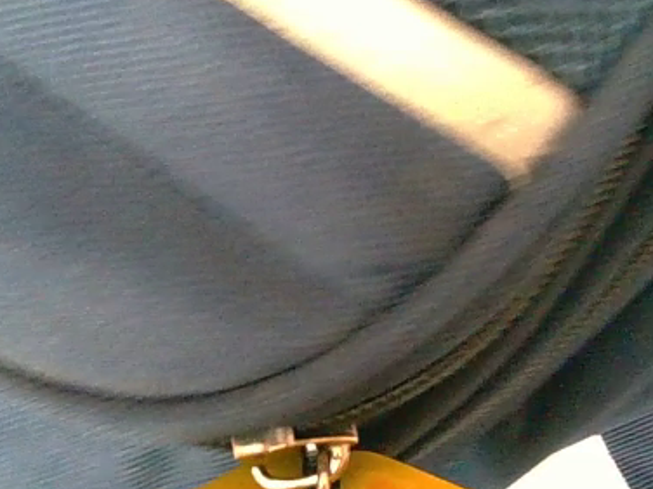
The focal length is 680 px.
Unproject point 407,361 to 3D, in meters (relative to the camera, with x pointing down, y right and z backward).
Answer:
(0.014, 0.010, -0.082)

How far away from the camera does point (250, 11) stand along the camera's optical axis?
74mm

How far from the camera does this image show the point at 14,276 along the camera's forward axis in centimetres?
8.4

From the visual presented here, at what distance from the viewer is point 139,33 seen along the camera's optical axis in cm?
7.6

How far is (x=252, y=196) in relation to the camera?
7.9 centimetres

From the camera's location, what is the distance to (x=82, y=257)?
83 mm

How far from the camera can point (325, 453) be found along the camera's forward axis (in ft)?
0.286

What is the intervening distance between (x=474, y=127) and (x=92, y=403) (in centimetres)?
5.9

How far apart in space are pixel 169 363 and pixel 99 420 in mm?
13

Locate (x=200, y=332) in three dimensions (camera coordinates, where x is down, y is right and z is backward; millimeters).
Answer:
(11, -15, -83)

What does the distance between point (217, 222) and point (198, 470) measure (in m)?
0.042

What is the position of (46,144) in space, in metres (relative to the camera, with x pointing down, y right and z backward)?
(-0.012, -0.034, -0.081)

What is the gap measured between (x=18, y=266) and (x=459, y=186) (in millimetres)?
55

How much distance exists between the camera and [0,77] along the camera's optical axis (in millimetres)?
80

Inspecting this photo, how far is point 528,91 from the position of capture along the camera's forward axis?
74mm

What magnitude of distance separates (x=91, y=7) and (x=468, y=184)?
0.155 feet

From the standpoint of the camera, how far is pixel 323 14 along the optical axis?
73mm

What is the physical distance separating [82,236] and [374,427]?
4.7 centimetres
